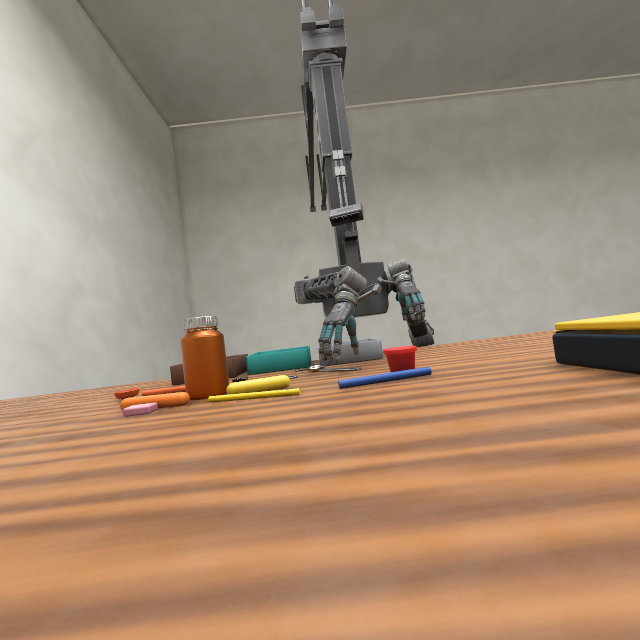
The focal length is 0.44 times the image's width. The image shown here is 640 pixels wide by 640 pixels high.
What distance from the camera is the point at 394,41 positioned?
3.296 metres

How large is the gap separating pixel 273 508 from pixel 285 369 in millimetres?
750

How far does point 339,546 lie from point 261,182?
4624 mm

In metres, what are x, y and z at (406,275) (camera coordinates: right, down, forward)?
(0.326, -0.168, 1.128)

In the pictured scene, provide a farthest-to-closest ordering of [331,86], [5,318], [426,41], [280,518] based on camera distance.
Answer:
[426,41] > [5,318] > [331,86] > [280,518]

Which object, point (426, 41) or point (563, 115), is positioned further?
point (563, 115)

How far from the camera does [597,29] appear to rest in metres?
3.461

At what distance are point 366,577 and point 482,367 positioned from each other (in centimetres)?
54.5

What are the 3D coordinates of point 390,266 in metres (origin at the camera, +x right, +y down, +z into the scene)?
(0.277, -0.210, 1.177)

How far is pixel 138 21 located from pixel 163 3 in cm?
32.0

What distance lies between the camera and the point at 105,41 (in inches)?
114.41

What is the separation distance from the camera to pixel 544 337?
96.5cm

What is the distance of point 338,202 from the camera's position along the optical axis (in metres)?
1.520

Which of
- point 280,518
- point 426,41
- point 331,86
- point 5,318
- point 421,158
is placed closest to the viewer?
point 280,518

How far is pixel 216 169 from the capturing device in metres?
4.211

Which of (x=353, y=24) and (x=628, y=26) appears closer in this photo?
(x=353, y=24)

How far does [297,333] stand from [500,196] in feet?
11.387

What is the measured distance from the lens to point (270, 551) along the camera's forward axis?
156 mm

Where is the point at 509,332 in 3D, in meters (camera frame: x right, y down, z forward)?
(2.646, 0.175, 4.178)

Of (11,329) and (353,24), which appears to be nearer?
(11,329)

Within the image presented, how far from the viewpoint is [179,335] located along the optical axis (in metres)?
3.700

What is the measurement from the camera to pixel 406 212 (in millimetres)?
4224

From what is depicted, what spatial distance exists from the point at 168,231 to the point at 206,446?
13.297 feet
